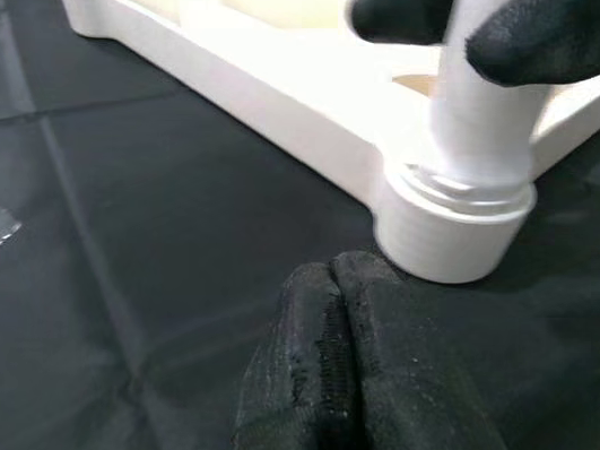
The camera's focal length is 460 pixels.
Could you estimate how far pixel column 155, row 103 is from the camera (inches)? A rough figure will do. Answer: 11
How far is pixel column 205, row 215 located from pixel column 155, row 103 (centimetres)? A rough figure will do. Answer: 11
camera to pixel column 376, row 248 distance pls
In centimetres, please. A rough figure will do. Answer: 19
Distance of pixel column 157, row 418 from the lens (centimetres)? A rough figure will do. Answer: 13
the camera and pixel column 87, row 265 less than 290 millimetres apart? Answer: yep
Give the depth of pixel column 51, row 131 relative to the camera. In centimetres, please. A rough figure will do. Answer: 24
